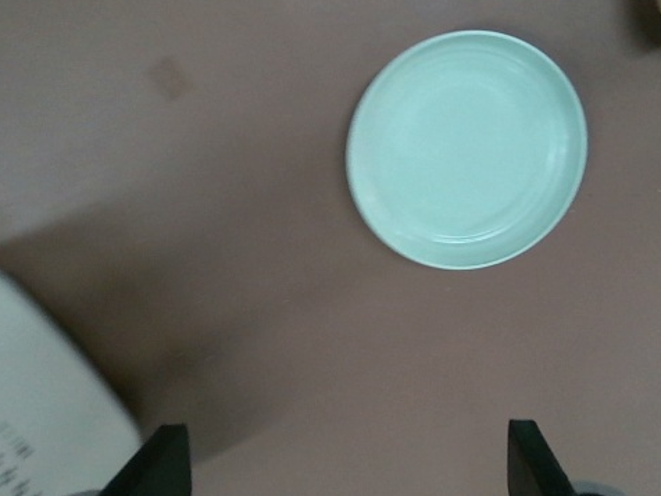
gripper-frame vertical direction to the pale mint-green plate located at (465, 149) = up
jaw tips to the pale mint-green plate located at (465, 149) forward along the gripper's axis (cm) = 30.6
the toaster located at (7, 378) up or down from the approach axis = down
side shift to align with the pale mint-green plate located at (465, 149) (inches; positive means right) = 3.1
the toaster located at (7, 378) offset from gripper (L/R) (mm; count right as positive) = -273
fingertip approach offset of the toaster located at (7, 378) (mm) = 228
